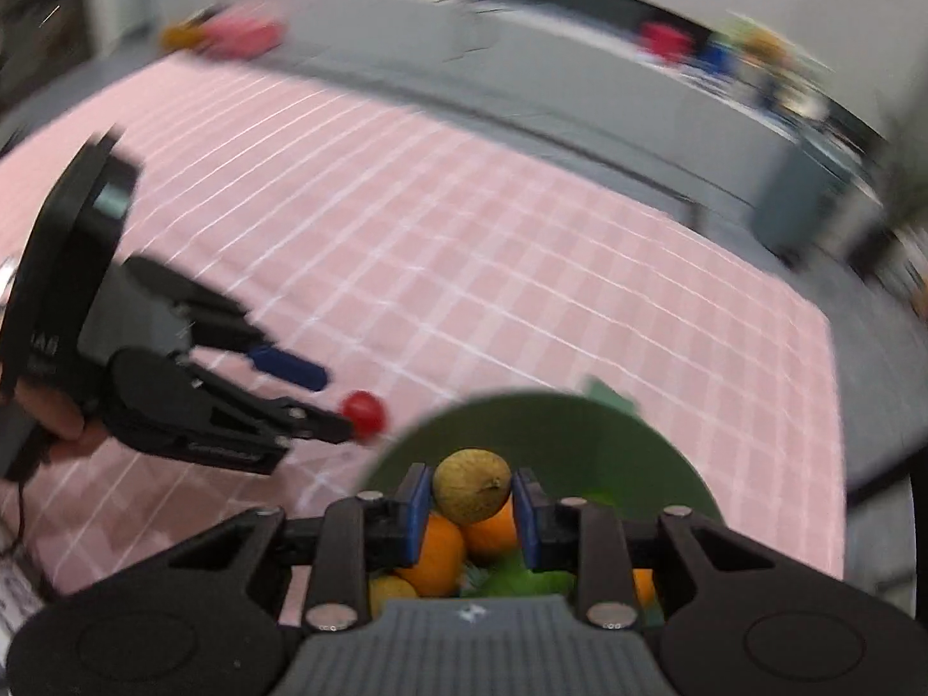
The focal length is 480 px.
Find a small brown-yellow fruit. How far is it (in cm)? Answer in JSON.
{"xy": [471, 486], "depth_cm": 14.1}
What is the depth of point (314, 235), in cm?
40.3
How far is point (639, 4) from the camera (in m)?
1.29
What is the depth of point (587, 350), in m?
0.38
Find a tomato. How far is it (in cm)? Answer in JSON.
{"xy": [364, 412], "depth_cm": 28.8}
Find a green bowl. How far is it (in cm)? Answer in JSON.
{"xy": [664, 456], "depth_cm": 23.9}
